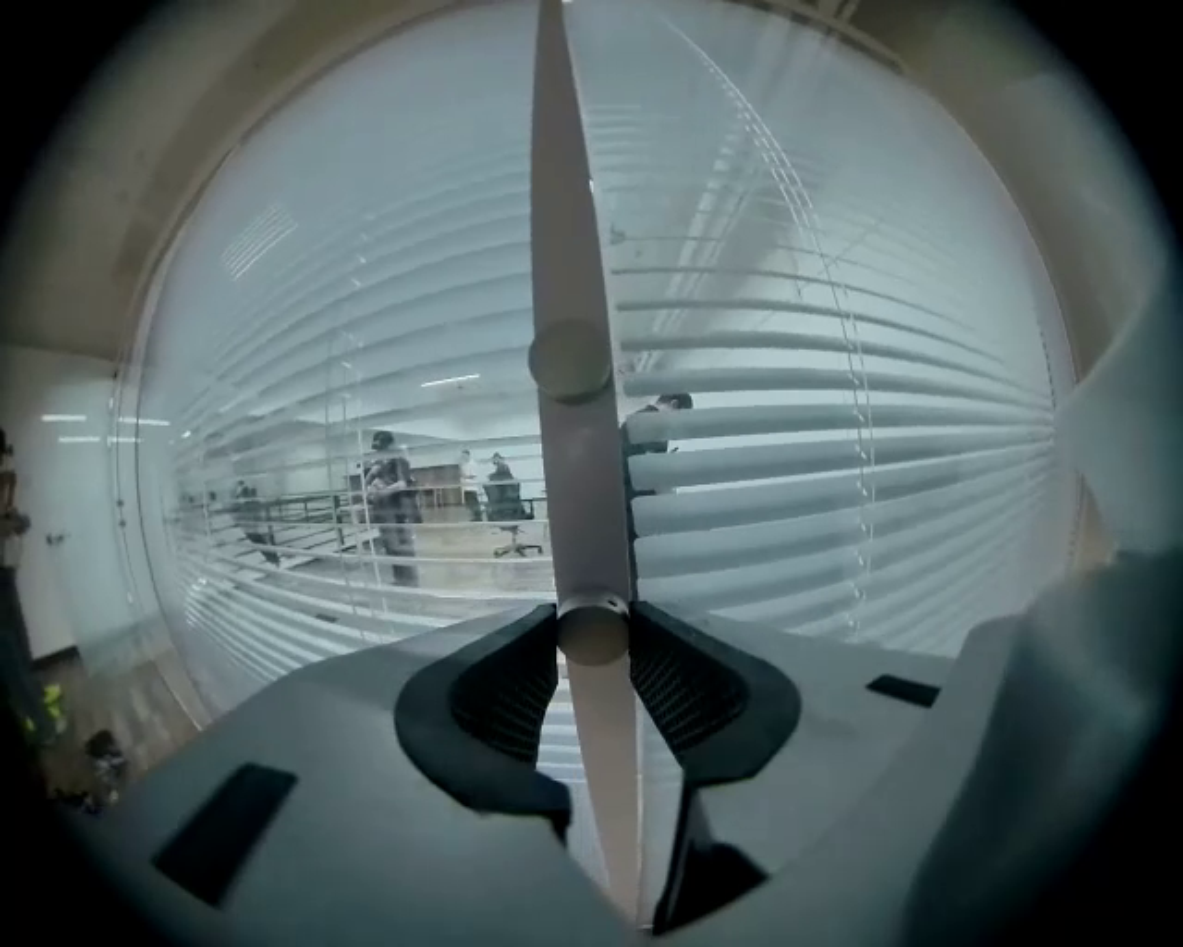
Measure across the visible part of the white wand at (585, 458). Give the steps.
True span ≈ 2.7 cm
Endpoints: (544, 463), (621, 455)
Apparent span = √((621 − 544)² + (463 − 455)²) = 77 px
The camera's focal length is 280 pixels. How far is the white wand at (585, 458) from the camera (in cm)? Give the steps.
Distance = focal length × true span ÷ apparent span = 280 × 2.7 ÷ 77 = 9.8 cm
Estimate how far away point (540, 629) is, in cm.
8.5
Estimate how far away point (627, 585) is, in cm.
9.5
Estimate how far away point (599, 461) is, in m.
0.095
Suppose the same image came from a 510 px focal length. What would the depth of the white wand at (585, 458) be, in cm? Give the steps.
Distance = focal length × true span ÷ apparent span = 510 × 2.7 ÷ 77 = 17.9 cm
